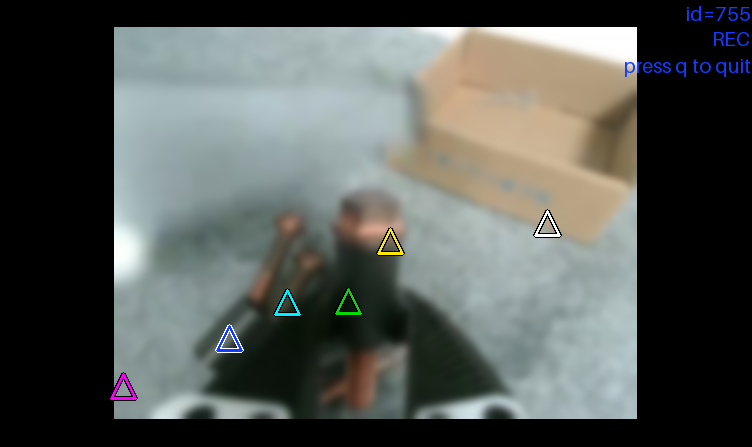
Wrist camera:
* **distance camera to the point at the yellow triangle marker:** 10.0 centimetres
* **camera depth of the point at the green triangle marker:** 10.8 centimetres
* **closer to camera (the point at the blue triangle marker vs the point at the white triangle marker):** the point at the blue triangle marker
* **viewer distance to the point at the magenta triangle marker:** 17.5 centimetres
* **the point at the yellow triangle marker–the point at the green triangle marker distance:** 2.3 centimetres
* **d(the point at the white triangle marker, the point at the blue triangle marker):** 19.4 centimetres
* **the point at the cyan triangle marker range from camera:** 19.6 centimetres
